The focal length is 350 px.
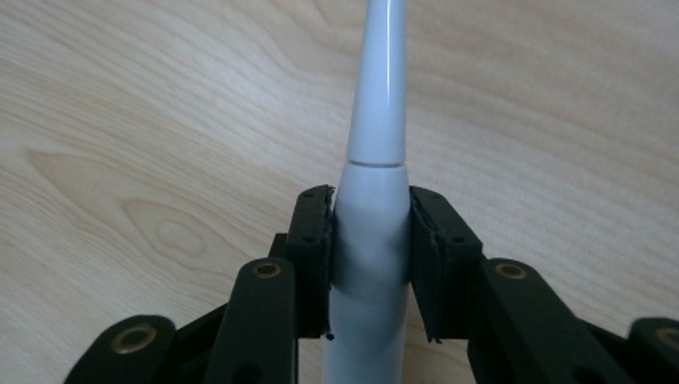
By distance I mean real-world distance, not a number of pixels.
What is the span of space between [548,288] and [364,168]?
0.05 metres

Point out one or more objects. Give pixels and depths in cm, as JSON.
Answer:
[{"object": "light wooden table", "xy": [146, 120], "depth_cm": 16.4}]

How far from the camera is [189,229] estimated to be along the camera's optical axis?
15.7 centimetres

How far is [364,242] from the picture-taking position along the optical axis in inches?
3.46

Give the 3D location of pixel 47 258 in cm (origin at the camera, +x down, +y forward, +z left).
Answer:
(3.2, 16.3, 13.7)

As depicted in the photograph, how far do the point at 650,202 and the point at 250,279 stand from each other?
0.535ft

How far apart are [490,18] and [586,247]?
10.6cm

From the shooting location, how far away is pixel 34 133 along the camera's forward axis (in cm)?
16.9

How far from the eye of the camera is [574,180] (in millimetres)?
145

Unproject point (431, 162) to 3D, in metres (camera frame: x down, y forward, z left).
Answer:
(-0.013, 0.151, -0.040)

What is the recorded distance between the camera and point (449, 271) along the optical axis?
7.3 centimetres

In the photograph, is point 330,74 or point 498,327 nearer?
point 498,327

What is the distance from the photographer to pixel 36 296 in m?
0.16

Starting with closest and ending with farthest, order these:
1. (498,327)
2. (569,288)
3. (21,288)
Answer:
(498,327)
(569,288)
(21,288)

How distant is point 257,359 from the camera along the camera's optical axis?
4.9cm

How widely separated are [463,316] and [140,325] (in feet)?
0.21

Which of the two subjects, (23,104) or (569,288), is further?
(23,104)

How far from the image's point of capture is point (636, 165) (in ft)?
0.47
